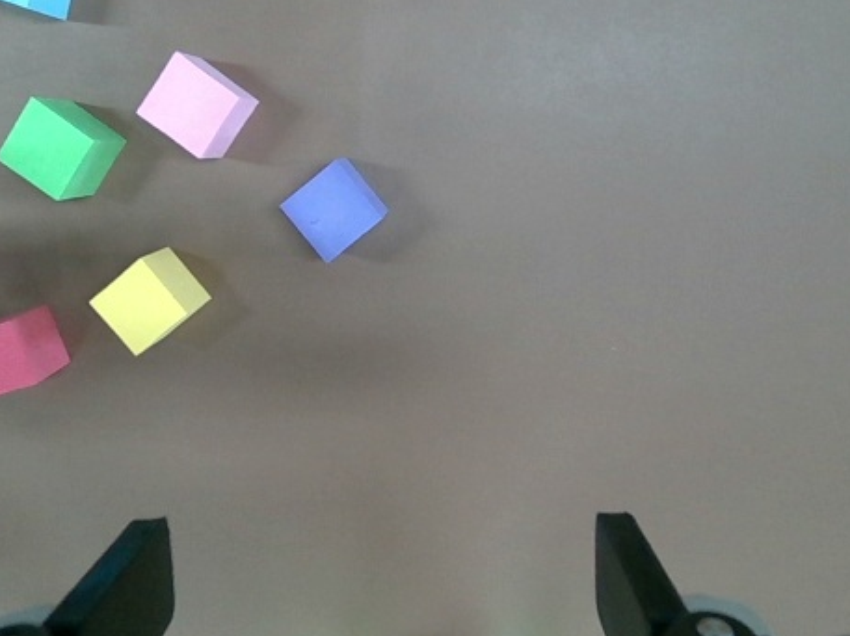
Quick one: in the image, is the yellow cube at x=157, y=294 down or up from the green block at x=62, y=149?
Down.
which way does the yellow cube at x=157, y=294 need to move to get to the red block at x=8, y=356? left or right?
Left.
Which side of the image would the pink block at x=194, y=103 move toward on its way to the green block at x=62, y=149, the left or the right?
Left.
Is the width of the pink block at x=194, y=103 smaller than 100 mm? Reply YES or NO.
YES.
